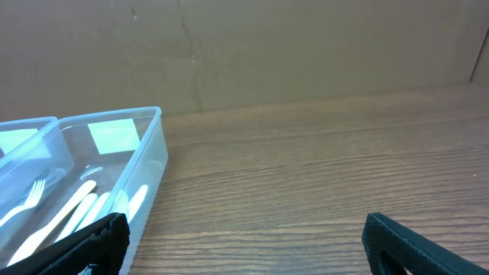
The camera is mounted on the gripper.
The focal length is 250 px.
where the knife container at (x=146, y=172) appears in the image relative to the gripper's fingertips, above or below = Above
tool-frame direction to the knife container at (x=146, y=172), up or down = Down
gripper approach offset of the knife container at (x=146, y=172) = 216 millimeters
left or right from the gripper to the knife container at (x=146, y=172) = Left
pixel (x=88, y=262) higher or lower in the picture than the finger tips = Lower
